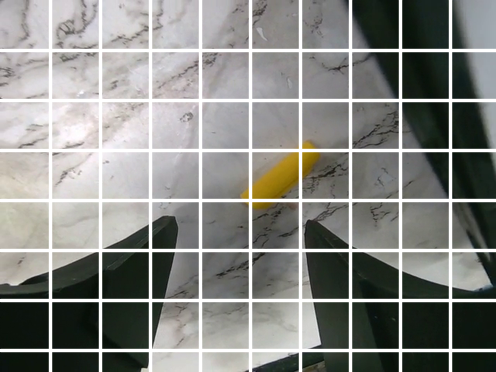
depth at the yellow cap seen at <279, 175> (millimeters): 151
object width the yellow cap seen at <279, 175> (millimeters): 14
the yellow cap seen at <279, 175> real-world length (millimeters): 44
